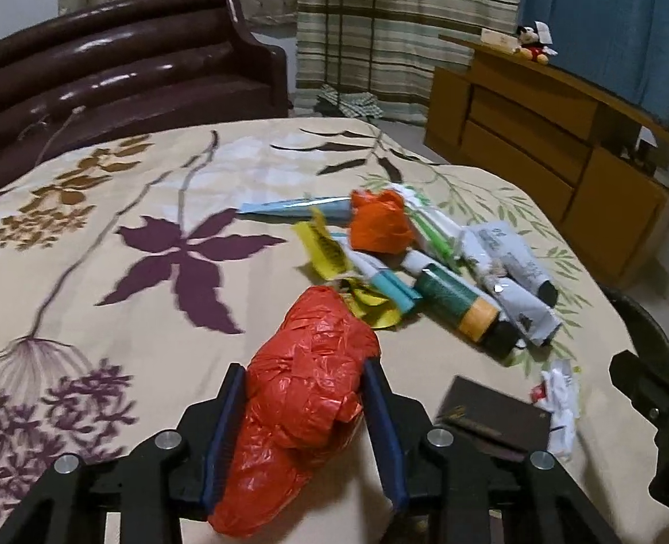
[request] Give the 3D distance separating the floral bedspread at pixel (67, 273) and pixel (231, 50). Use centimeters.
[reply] 213.8 centimeters
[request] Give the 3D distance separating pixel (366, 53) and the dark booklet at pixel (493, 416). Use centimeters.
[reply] 220.8 centimeters
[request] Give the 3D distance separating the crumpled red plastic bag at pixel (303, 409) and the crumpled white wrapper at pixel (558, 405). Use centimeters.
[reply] 13.4 centimeters
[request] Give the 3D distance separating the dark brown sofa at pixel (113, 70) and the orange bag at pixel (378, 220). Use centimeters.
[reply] 210.0 centimeters
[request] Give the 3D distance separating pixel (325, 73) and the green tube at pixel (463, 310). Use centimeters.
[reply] 218.4 centimeters
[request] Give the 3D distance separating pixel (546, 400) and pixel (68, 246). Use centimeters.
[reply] 35.0 centimeters
